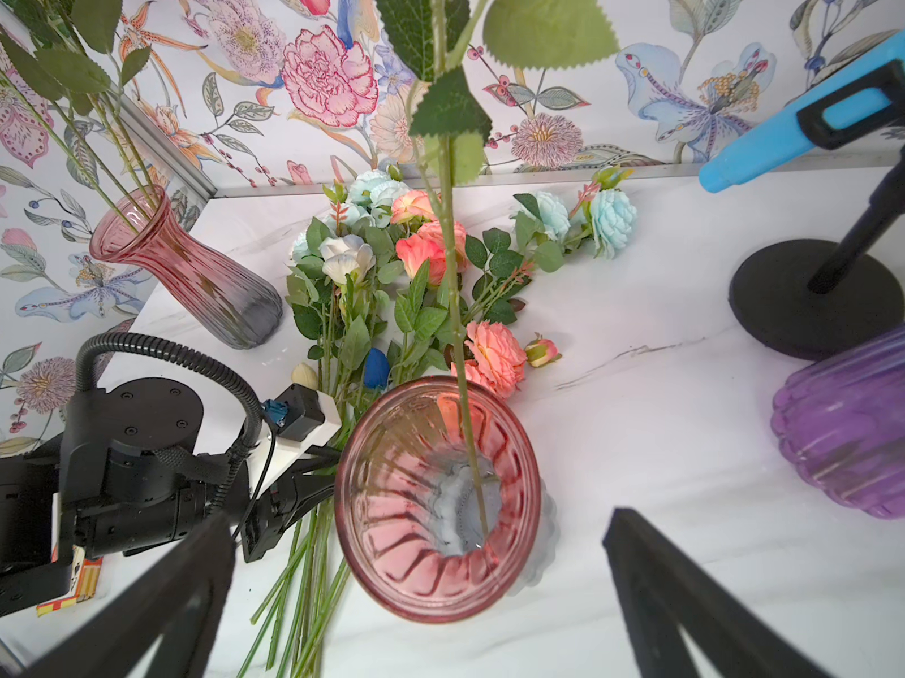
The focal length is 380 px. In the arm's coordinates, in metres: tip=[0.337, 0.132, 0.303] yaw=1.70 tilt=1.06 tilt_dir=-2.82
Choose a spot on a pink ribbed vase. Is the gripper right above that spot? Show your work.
Pink ribbed vase: pixel (438, 588)
Where the gripper would land: (486, 560)
Offset right in the image ~ -0.022 m
Offset up in the image ~ -0.010 m
Image right, in the arm's axes = (cos(yaw), sin(yaw)) = (cos(1.70), sin(1.70)) = (-0.129, 0.992)
Image up, in the arm's axes = (-sin(yaw), cos(yaw)) = (-0.992, -0.129)
Move = offset right * image right + offset up * image up = -0.022 * (-0.129, 0.992) + (-0.010) * (-0.992, -0.129) = (0.013, -0.021) m
Target = tip + move = (0.337, 0.132) + (0.013, -0.021) = (0.350, 0.111) m
Length of the move = sqrt(0.013**2 + (-0.021)**2) = 0.025 m
Lined up (within 0.02 m)? 0.025 >= 0.02, so no
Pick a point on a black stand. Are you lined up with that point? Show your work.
Black stand: pixel (815, 293)
Where the gripper would land: (486, 560)
Offset right in the image ~ 0.272 m
Offset up in the image ~ 0.193 m
Image right, in the arm's axes = (cos(yaw), sin(yaw)) = (cos(1.70), sin(1.70)) = (-0.129, 0.992)
Image up, in the arm's axes = (-sin(yaw), cos(yaw)) = (-0.992, -0.129)
Move = offset right * image right + offset up * image up = 0.272 * (-0.129, 0.992) + 0.193 * (-0.992, -0.129) = (-0.227, 0.245) m
Target = tip + move = (0.337, 0.132) + (-0.227, 0.245) = (0.110, 0.377) m
Length of the move = sqrt((-0.227)**2 + 0.245**2) = 0.334 m
Lined up (within 0.02 m)? 0.334 >= 0.02, so no
